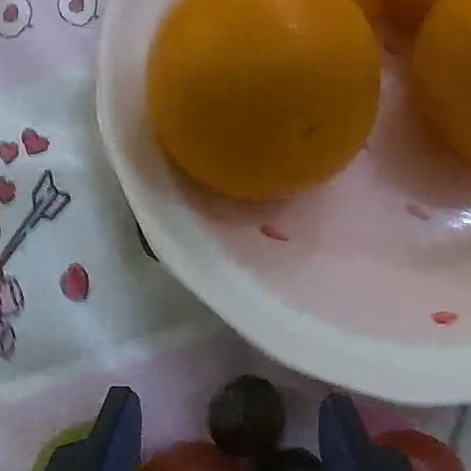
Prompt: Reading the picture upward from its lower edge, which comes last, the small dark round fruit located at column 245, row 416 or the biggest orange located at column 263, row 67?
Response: the biggest orange

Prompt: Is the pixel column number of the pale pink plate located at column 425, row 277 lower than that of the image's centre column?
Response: no

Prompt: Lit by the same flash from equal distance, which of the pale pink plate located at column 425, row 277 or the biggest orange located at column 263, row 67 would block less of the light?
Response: the biggest orange

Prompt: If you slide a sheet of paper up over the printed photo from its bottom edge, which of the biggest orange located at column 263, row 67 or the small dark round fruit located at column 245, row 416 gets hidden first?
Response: the small dark round fruit

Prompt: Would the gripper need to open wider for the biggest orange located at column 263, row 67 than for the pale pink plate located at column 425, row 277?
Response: no

